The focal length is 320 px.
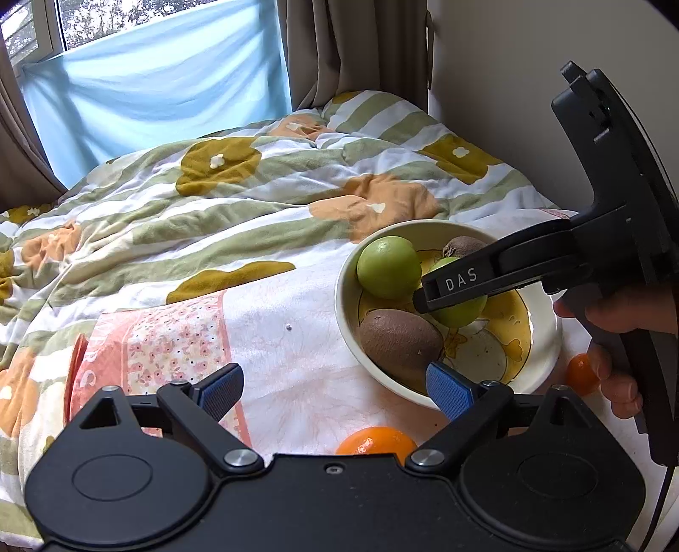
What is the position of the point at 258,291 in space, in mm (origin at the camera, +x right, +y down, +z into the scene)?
(-76, -3, 310)

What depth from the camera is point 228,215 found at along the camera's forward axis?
26.64 inches

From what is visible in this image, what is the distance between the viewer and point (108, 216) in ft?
2.326

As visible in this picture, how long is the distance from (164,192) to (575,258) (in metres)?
0.904

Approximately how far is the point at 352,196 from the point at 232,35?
3.231 feet

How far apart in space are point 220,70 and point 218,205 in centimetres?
83.2

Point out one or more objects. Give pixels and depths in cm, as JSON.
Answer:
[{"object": "smaller orange fruit", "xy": [582, 374], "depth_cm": 19.8}]

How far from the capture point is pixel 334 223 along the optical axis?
24.39 inches

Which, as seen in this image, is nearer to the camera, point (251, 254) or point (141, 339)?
point (141, 339)

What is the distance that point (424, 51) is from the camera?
1003 millimetres

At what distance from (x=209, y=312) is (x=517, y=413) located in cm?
27.4

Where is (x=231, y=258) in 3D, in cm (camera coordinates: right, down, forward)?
(-20.4, -7.2, 59.9)

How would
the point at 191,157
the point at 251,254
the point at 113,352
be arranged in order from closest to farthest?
the point at 113,352
the point at 251,254
the point at 191,157

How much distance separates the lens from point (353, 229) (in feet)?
2.033

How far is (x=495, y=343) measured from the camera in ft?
0.803

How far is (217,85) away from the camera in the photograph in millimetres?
1066

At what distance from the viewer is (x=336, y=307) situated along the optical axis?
0.244 m

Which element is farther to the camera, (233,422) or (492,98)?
(492,98)
